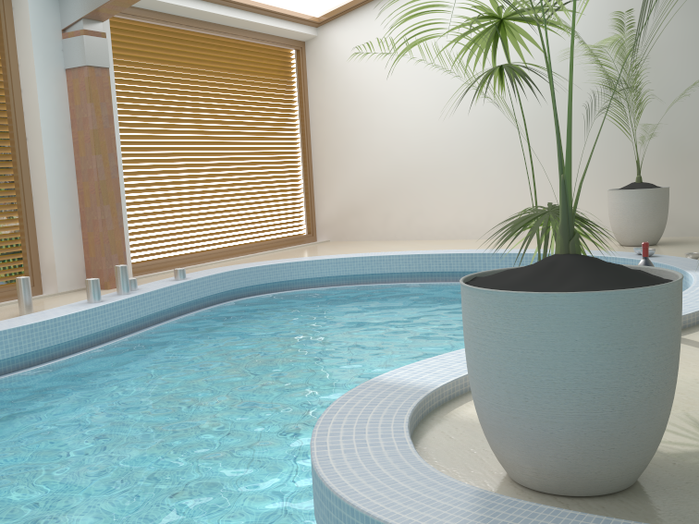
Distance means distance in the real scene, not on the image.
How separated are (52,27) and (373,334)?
441cm

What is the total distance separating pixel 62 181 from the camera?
7.99m

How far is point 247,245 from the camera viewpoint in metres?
11.1

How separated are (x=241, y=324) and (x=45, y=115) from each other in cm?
285

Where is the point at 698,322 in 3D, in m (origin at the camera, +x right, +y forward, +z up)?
(2.06, 4.93, -0.36)

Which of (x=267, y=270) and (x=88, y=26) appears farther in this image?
(x=267, y=270)

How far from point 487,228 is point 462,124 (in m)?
1.47

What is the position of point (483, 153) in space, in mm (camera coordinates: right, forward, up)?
(1808, 11279, 1464)

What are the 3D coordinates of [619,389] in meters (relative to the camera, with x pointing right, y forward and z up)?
(0.75, 2.31, -0.36)

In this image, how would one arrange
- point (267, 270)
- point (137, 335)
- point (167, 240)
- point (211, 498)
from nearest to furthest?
point (211, 498) < point (137, 335) < point (267, 270) < point (167, 240)

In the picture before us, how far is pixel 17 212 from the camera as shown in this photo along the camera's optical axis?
8.04m

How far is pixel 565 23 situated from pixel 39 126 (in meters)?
5.97

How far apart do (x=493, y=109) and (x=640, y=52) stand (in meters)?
1.92

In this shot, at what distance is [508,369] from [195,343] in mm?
4427

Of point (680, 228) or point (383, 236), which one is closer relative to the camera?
point (680, 228)

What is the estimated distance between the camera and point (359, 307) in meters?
7.81

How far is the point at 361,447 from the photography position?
2771 mm

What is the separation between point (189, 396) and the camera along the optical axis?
15.9ft

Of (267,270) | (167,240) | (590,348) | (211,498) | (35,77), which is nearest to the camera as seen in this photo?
(590,348)

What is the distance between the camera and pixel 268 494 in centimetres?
326

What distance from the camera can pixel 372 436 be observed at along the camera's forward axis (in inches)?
113

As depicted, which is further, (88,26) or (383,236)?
(383,236)

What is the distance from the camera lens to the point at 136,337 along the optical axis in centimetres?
684
